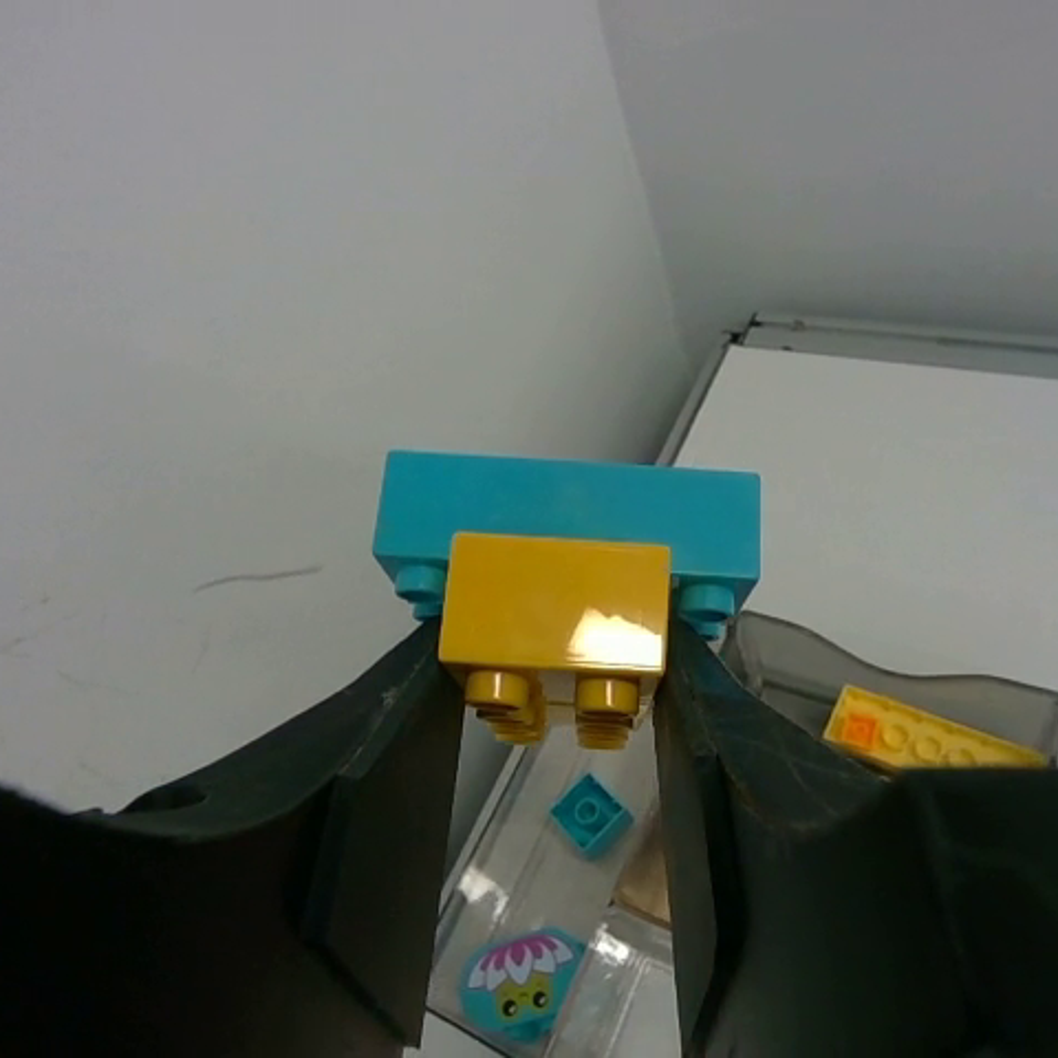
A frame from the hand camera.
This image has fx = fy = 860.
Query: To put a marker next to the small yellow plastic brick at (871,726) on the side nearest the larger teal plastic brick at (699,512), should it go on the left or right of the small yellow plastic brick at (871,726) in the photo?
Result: left
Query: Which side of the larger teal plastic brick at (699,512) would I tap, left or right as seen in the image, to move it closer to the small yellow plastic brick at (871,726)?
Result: left
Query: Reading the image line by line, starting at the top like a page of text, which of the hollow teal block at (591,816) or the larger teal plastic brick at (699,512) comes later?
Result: the hollow teal block
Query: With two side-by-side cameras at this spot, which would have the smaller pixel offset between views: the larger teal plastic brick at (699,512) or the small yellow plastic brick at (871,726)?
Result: the small yellow plastic brick
